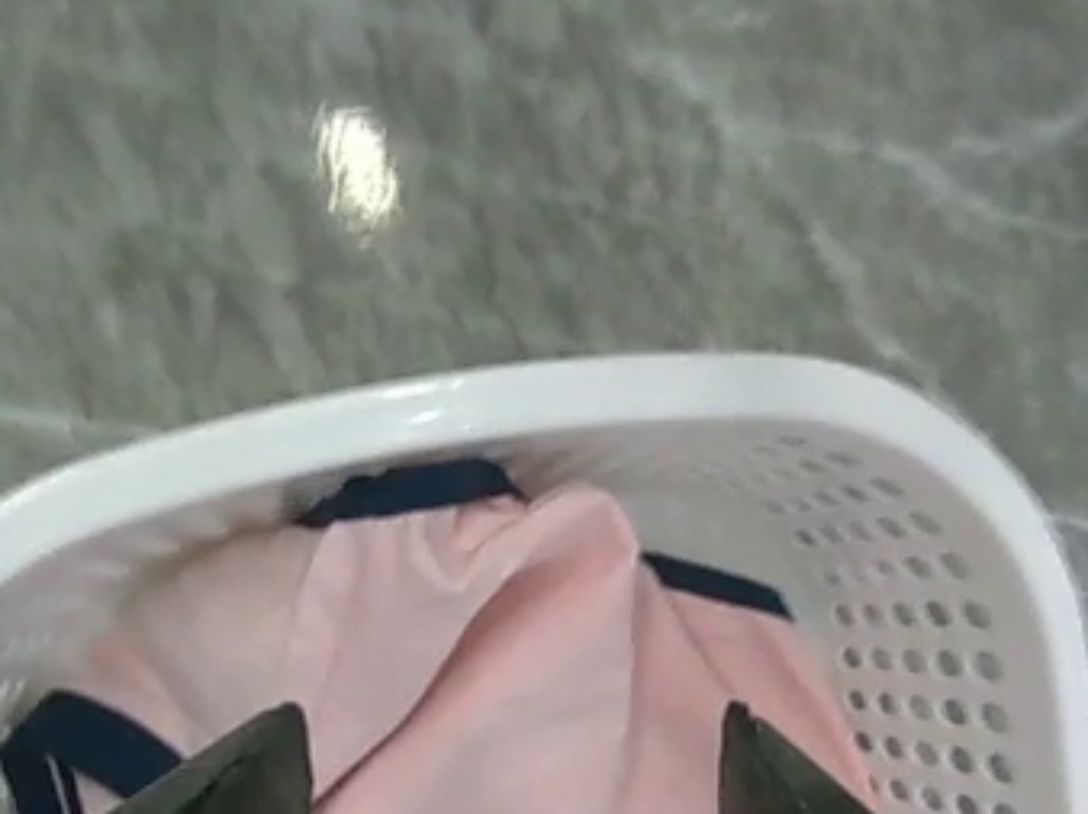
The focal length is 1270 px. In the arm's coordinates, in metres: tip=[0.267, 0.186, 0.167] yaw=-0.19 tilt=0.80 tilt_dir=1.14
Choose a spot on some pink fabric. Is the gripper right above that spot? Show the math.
Pink fabric: pixel (500, 757)
Spot straight below the gripper: (411, 632)
Offset right in the picture ≈ 0.023 m
Offset up in the picture ≈ -0.033 m
Picture right, in the arm's axes = (cos(yaw), sin(yaw)) = (cos(-0.19), sin(-0.19)) = (0.982, -0.189)
Picture up, in the arm's axes = (-sin(yaw), cos(yaw)) = (0.189, 0.982)
Move = offset right × picture right + offset up × picture up = 0.023 × (0.982, -0.189) + (-0.033) × (0.189, 0.982) = (0.016, -0.037) m
New position = tip + move = (0.267, 0.186) + (0.016, -0.037) = (0.283, 0.149) m
Length of the move = √(0.016² + (-0.037)²) = 0.040 m
Lined up (within 0.02 m)? 0.040 ≥ 0.02, so no
